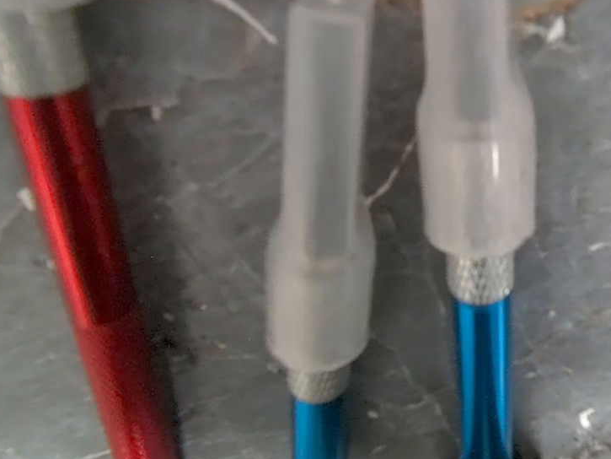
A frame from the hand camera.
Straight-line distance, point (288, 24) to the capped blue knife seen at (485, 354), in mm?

45mm.

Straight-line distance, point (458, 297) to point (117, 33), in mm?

48mm.

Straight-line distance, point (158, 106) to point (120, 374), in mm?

34mm.

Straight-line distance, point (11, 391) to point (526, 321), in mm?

79mm.

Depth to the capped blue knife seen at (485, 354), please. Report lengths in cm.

7.3cm.

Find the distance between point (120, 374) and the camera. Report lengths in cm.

8.7cm.

